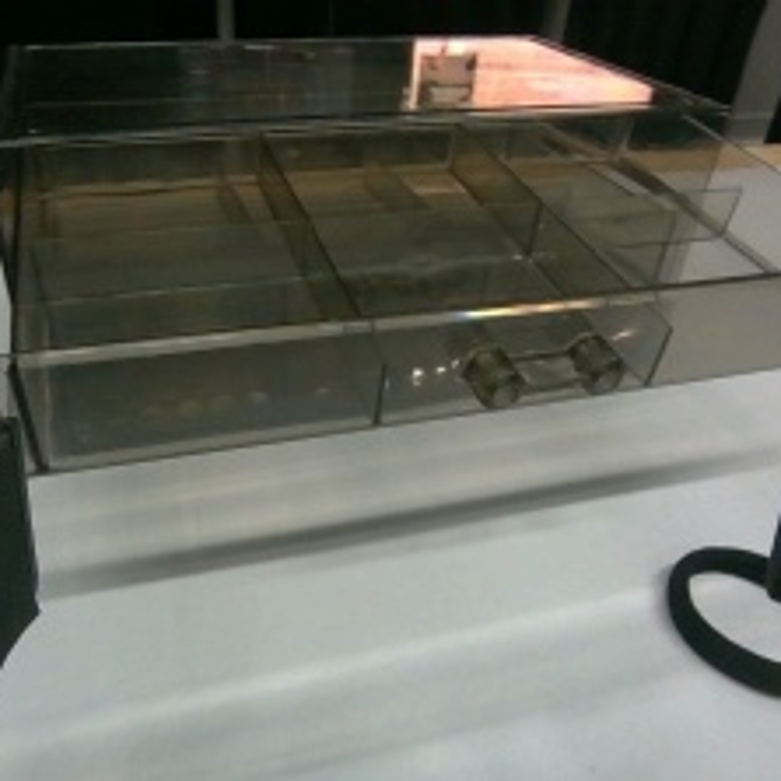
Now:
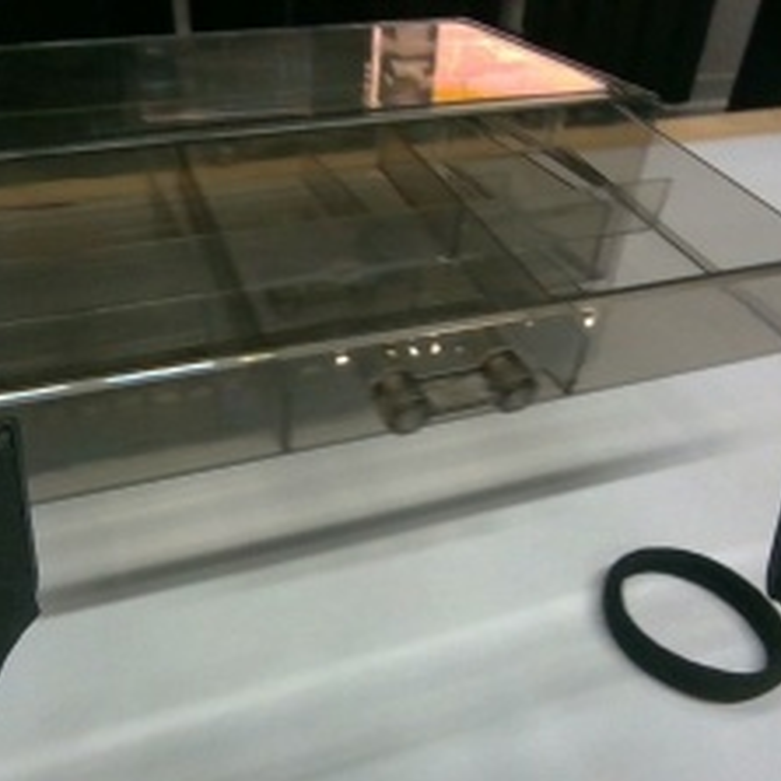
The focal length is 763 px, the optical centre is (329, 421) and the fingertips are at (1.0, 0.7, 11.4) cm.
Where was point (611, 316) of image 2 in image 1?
[695, 309]
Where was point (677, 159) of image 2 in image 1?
[750, 168]
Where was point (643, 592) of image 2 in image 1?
[708, 590]
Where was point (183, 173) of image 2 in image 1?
[266, 163]
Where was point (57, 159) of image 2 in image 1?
[152, 143]
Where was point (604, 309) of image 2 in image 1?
[686, 303]
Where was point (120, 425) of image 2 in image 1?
[210, 393]
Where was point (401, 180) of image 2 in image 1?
[472, 182]
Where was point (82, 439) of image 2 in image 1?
[171, 403]
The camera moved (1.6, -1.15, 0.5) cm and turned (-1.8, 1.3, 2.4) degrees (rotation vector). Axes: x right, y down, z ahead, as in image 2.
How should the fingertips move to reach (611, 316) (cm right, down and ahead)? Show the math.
Match in image 1: (695, 309)
Lens distortion: small
Without the rotation = (695, 309) rotated by (1.8, -1.3, -2.4) degrees = (670, 271)
Shift in x = 670 − 611 = 59 px
Pixels from centre = 670 − 329 = 341 px
Depth = (focal length × move right − pixels from centre × move ahead) / shift = (763 × 1.6 − 341 × 0.5) / 59 = (1220.8 − 170.5) / 59 = 1050.3 / 59 = 17.8 cm
Right of the camera = (x − centre x) × depth / focal length = (611 − 329) × 17.8 / 763 = 6.6 cm
Down from the camera = (y − centre y) × depth / focal length = (316 − 421) × 17.8 / 763 = -2.4 cm
Offset = (right, down, depth) − fingertips = (6.6, -2.4, 17.8) − (1.0, 0.7, 11.4) = (5.6, -3.1, 6.4) cm
Between the fingers? no
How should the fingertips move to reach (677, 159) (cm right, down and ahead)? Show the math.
Match in image 1: (750, 168)
Lens distortion: small
Without the rotation = (750, 168) rotated by (1.8, -1.3, -2.4) degrees = (721, 127)
Shift in x = 721 − 677 = 44 px
Pixels from centre = 721 − 329 = 392 px
Depth = (focal length × move right − pixels from centre × move ahead) / shift = (763 × 1.6 − 392 × 0.5) / 44 = (1220.8 − 196) / 44 = 1024.8 / 44 = 23.3 cm
Right of the camera = (x − centre x) × depth / focal length = (677 − 329) × 23.3 / 763 = 10.6 cm
Down from the camera = (y − centre y) × depth / focal length = (159 − 421) × 23.3 / 763 = -8.0 cm
Offset = (right, down, depth) − fingertips = (10.6, -8.0, 23.3) − (1.0, 0.7, 11.4) = (9.6, -8.7, 11.9) cm
Between the fingers? no
